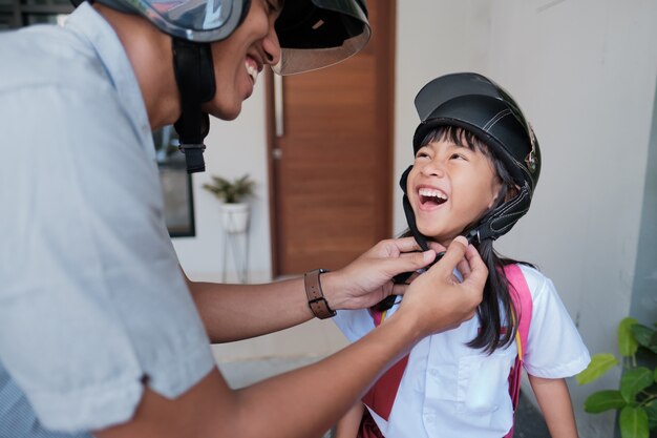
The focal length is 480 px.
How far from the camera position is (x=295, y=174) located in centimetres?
428

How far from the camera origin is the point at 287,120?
13.7 feet

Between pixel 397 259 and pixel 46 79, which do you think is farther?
pixel 397 259

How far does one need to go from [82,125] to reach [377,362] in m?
0.54

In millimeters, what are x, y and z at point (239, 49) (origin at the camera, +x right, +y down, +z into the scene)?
(-153, -291, 822)

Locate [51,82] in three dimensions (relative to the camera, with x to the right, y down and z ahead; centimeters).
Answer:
(-33, -16, 57)

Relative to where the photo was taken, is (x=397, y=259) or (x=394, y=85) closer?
(x=397, y=259)

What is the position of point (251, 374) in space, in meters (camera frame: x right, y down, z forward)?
(-0.46, 0.93, 2.87)

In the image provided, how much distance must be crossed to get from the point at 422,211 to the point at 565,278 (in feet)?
4.58

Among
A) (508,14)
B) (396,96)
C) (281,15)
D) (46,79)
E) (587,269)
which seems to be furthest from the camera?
(396,96)

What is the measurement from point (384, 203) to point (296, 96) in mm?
1246

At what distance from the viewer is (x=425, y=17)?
379 centimetres

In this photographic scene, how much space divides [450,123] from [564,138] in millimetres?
1300

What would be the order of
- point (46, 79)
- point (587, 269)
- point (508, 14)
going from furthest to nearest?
point (508, 14)
point (587, 269)
point (46, 79)

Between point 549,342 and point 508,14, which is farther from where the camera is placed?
point 508,14

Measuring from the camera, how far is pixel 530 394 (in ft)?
8.38

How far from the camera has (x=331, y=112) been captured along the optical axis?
4.18 metres

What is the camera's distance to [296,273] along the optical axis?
445 cm

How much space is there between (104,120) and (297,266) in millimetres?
3897

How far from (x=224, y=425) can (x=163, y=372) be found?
4.8 inches

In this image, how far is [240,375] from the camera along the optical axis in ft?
9.33

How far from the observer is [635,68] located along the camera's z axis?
5.77 feet

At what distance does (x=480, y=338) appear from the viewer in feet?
3.88
